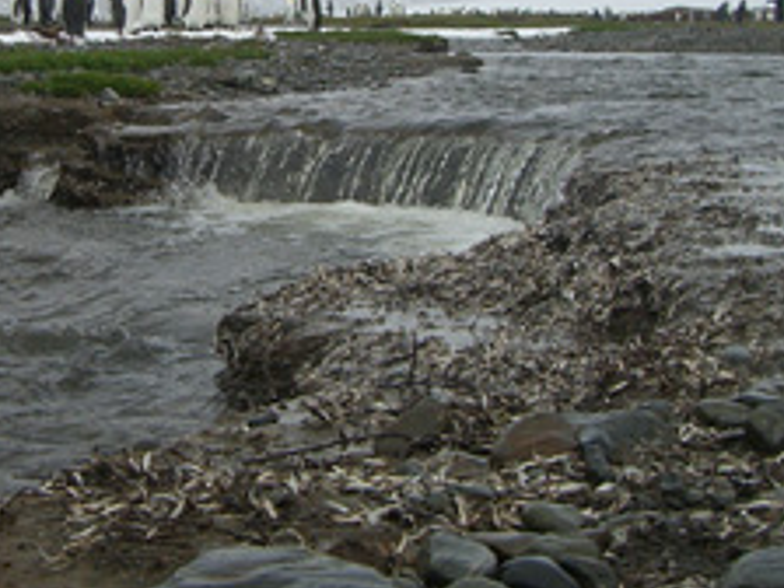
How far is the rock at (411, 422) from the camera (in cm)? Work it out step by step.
Edge pixels: (440, 399), (384, 456)
Real size ~ 11.0 cm
Size in pixels = sqrt((440 - 384)**2 + (456 - 399)**2) = 80 px
Focal length ~ 1380 px
Depth = focal length * real size / size in pixels = 1380 * 11.0 / 80 = 189.8 cm
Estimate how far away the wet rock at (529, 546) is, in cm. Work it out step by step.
Edge pixels: (478, 541), (594, 542)
Real size ~ 12.9 cm
Size in pixels = sqrt((594 - 478)**2 + (542 - 541)**2) = 116 px
Depth = focal length * real size / size in pixels = 1380 * 12.9 / 116 = 153.5 cm
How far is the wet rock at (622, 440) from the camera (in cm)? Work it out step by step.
Edge pixels: (586, 473), (669, 405)
Real size ~ 14.4 cm
Size in pixels = sqrt((669 - 586)**2 + (473 - 405)**2) = 107 px
Depth = focal length * real size / size in pixels = 1380 * 14.4 / 107 = 185.7 cm
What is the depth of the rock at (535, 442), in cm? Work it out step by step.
Edge pixels: (493, 445), (579, 430)
Real size ~ 11.7 cm
Size in pixels = sqrt((579 - 493)**2 + (445 - 430)**2) = 87 px
Depth = focal length * real size / size in pixels = 1380 * 11.7 / 87 = 185.6 cm
